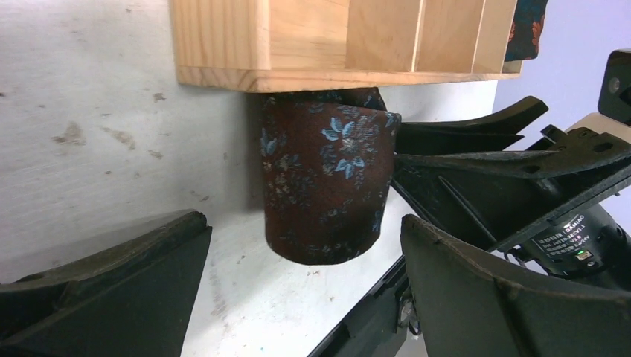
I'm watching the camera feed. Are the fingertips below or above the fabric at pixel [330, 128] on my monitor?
below
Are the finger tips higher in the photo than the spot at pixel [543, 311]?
yes
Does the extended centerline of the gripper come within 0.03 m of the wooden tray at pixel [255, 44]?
no
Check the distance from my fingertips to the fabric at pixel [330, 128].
0.05 m
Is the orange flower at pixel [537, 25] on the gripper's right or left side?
right
